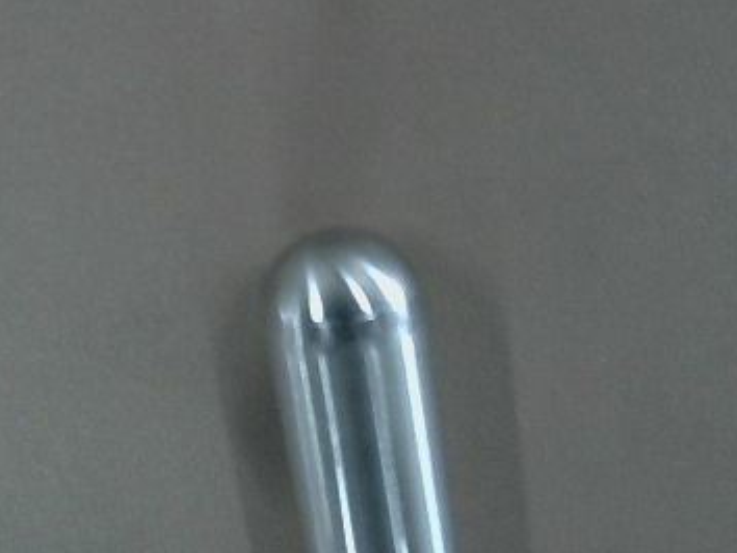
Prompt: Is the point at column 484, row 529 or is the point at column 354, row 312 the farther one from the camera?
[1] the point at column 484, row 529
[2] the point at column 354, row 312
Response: [1]

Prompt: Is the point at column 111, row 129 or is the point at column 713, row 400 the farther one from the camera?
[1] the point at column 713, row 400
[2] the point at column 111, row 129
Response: [1]

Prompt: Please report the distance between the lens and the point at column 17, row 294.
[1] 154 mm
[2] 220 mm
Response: [1]

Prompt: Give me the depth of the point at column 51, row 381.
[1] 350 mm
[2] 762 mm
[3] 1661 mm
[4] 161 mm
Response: [4]

